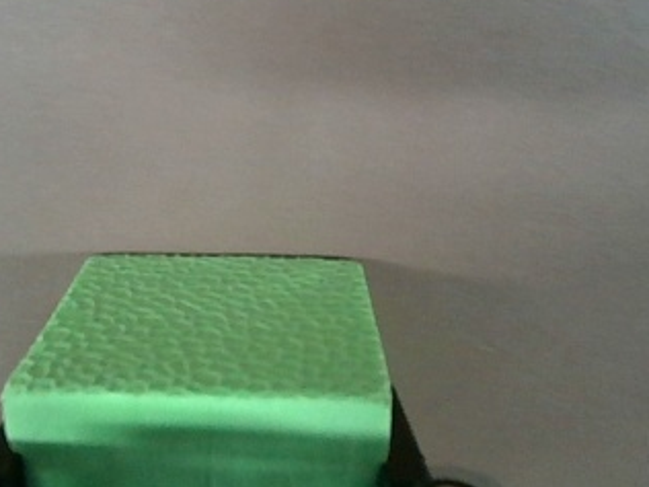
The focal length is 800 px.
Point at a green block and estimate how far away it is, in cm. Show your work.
Location: (196, 409)
Edges: (11, 440), (387, 440)
Apparent size = 387 − 11 = 376 px
Real size ≈ 5.9 cm
Depth = focal length × real size ÷ apparent size = 800 × 5.9 ÷ 376 = 12.6 cm
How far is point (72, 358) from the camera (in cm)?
13.0
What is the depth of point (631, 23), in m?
0.17
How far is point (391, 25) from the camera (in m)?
0.17
